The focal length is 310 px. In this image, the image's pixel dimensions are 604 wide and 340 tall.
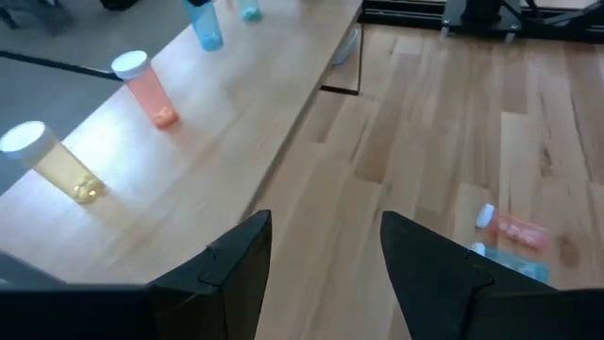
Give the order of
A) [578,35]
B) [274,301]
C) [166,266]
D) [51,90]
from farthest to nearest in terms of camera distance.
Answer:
1. [51,90]
2. [578,35]
3. [274,301]
4. [166,266]

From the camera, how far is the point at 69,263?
0.198 m

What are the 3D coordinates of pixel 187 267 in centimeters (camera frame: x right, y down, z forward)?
(-2.5, 2.0, 6.4)

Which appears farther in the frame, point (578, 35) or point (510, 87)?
point (578, 35)

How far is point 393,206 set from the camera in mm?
358

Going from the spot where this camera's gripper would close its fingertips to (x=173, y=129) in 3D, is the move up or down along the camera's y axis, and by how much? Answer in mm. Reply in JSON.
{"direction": "up", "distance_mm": 56}

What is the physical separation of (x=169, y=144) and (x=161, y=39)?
2572mm

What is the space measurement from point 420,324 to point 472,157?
363 mm

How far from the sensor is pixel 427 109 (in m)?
0.447

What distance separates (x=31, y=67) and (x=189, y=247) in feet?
10.107

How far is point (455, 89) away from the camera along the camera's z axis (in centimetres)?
46.5

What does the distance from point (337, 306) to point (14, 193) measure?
0.292 metres

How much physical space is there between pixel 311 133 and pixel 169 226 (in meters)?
0.274

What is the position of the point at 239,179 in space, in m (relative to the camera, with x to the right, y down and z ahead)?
(-0.047, 0.005, 0.221)

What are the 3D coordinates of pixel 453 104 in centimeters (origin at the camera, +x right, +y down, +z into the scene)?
(21.9, -10.0, 44.7)

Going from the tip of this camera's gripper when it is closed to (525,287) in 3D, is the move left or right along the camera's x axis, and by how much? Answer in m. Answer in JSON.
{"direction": "right", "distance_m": 0.033}

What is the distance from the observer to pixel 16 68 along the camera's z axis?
2357 millimetres

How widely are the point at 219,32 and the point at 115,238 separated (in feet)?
0.709

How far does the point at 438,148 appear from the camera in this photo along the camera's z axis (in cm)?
40.1

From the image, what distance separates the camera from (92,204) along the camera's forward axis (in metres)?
0.223

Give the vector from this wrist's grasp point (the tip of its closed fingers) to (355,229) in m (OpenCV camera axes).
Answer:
(0.048, 0.045, 0.236)

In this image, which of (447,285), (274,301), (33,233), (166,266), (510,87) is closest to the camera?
(447,285)

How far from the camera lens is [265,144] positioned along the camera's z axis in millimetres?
239

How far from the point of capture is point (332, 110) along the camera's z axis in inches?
18.36

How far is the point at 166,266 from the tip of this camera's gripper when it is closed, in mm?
129

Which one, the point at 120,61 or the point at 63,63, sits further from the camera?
the point at 63,63

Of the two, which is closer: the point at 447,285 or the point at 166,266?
the point at 447,285
